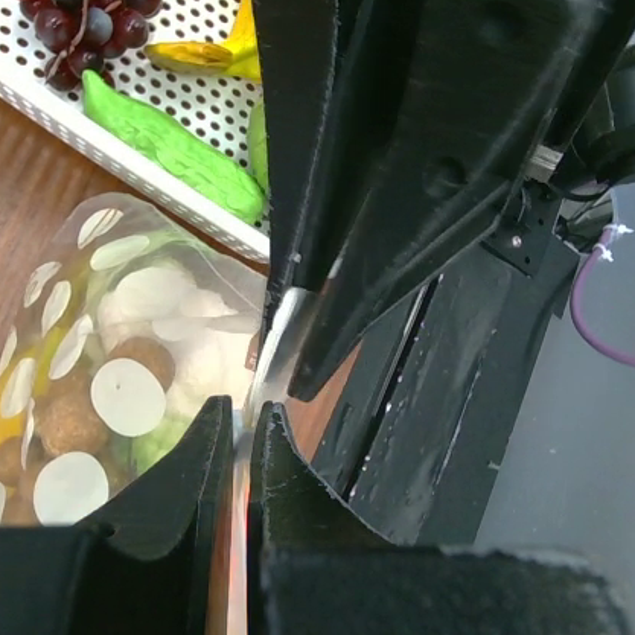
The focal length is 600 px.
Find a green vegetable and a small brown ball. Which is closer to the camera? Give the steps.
Green vegetable: pixel (136, 122), depth ≈ 34.3 cm
Small brown ball: pixel (142, 351), depth ≈ 21.8 cm
Compare the depths: 21.8 < 34.3
Closer to the camera: small brown ball
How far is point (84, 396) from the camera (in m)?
0.22
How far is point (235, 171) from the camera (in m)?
0.37
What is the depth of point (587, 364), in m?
0.52
